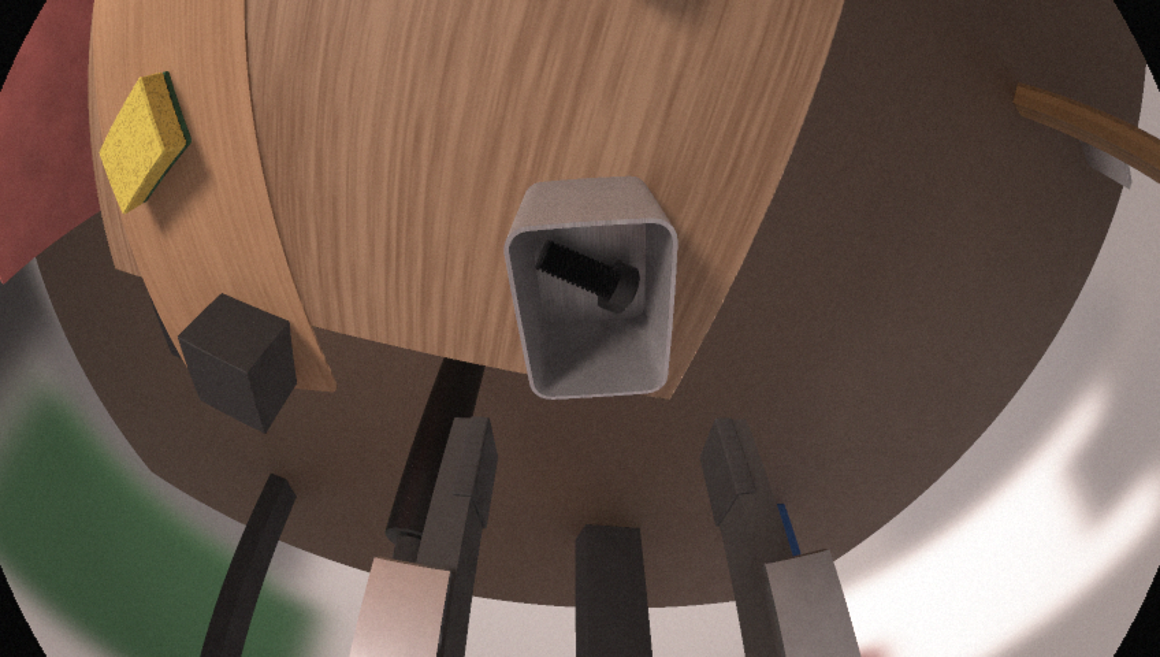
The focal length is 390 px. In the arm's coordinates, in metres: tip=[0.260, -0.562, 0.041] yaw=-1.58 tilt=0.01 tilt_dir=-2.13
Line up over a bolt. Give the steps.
Bolt: pixel (591, 275)
Where the gripper would land: (591, 283)
Gap right in the picture ~ 0.000 m
Gap up in the picture ~ 0.004 m
Picture right, in the arm's axes = (cos(yaw), sin(yaw)) = (cos(-1.58), sin(-1.58)) = (-0.009, -1.000)
Picture up, in the arm's axes = (-sin(yaw), cos(yaw)) = (1.000, -0.009)
Move = gap right * picture right + gap up * picture up = 0.000 * (-0.009, -1.000) + 0.004 * (1.000, -0.009) = (0.004, 0.000) m
Target = tip + move = (0.260, -0.562) + (0.004, 0.000) = (0.264, -0.562) m
Distance to move = sqrt(0.004**2 + 0.000**2) = 0.004 m
Already lined up (within 0.02 m)? 0.004 < 0.02, so yes
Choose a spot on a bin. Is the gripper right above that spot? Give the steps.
Bin: pixel (569, 314)
Where the gripper would land: (591, 283)
Gap right in the picture ~ -0.013 m
Gap up in the picture ~ -0.037 m
Picture right, in the arm's axes = (cos(yaw), sin(yaw)) = (cos(-1.58), sin(-1.58)) = (-0.009, -1.000)
Picture up, in the arm's axes = (-sin(yaw), cos(yaw)) = (1.000, -0.009)
Move = gap right * picture right + gap up * picture up = -0.013 * (-0.009, -1.000) + (-0.037) * (1.000, -0.009) = (-0.037, 0.013) m
Target = tip + move = (0.260, -0.562) + (-0.037, 0.013) = (0.223, -0.549) m
Distance to move = sqrt((-0.037)**2 + 0.013**2) = 0.039 m
Lined up (within 0.02 m)? 0.039 >= 0.02, so no
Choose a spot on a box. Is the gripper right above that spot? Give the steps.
Box: pixel (240, 360)
Where the gripper would land: (591, 283)
Gap right in the picture ~ -0.260 m
Gap up in the picture ~ -0.039 m
Picture right, in the arm's axes = (cos(yaw), sin(yaw)) = (cos(-1.58), sin(-1.58)) = (-0.009, -1.000)
Picture up, in the arm's axes = (-sin(yaw), cos(yaw)) = (1.000, -0.009)
Move = gap right * picture right + gap up * picture up = -0.260 * (-0.009, -1.000) + (-0.039) * (1.000, -0.009) = (-0.037, 0.260) m
Target = tip + move = (0.260, -0.562) + (-0.037, 0.260) = (0.223, -0.302) m
Distance to move = sqrt((-0.037)**2 + 0.260**2) = 0.263 m
Lined up (within 0.02 m)? 0.263 >= 0.02, so no
